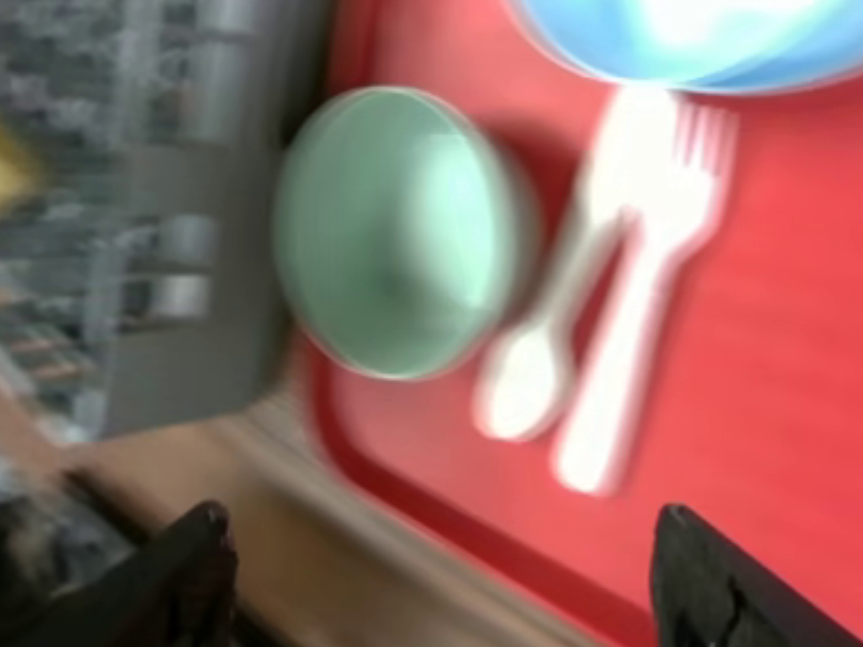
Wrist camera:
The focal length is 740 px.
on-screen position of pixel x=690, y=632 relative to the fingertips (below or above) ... below
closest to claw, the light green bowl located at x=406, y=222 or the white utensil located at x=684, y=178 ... white utensil
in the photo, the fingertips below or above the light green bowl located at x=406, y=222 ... below
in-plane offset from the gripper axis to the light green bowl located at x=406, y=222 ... left 0.7 inches, down 2.2 inches
